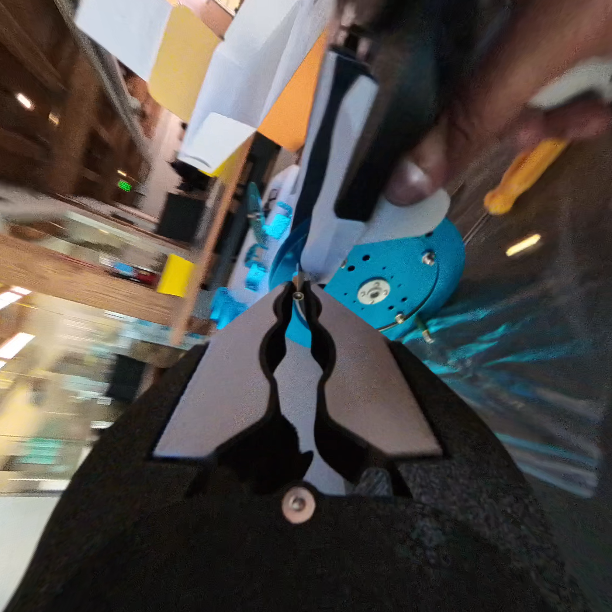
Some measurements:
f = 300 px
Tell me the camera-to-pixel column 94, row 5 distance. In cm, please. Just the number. 93.7
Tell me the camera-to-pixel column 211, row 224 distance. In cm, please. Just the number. 134.3
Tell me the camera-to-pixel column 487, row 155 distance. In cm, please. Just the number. 21.9
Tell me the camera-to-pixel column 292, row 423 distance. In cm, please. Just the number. 32.3
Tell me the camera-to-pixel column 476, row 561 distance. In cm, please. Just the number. 4.4
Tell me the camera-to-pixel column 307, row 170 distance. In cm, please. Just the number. 14.6
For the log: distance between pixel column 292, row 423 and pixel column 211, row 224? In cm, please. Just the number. 120.8
